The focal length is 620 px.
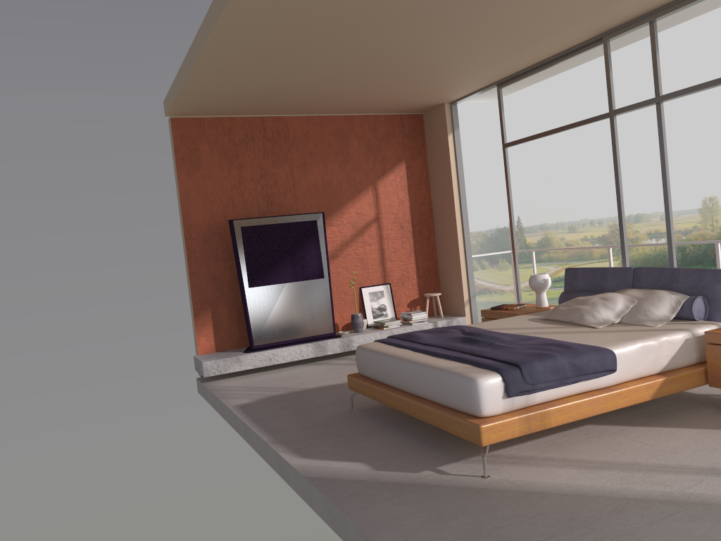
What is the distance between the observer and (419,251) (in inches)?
349

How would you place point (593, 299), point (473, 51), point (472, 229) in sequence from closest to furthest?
point (593, 299) < point (473, 51) < point (472, 229)

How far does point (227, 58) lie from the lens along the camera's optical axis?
5.51m

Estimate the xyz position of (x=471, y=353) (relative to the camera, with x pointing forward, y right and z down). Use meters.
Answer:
(4.26, 0.76, 0.57)

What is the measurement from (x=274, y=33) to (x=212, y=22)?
51 cm

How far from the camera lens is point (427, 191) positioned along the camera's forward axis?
890 cm

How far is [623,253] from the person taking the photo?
6.03 m

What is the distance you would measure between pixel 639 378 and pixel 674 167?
70.8 ft

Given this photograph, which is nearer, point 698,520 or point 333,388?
point 698,520

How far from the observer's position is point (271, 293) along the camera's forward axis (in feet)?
24.6

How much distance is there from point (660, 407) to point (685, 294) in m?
0.98

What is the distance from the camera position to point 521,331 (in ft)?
16.7

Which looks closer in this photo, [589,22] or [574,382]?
[574,382]

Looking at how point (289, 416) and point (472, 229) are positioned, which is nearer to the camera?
point (289, 416)

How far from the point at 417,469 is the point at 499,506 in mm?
730

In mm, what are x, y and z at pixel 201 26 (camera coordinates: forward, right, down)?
(5091, -1295, -1989)

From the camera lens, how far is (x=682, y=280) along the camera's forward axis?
16.3 ft

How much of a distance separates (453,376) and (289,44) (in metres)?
3.17

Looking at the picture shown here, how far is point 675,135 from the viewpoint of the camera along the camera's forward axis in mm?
22916

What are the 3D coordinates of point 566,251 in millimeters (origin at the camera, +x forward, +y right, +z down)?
(24191, 7979, -750)

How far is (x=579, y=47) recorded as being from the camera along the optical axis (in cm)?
625

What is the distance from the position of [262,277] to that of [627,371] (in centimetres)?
447

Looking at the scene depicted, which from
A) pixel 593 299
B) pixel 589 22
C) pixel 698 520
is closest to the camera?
pixel 698 520
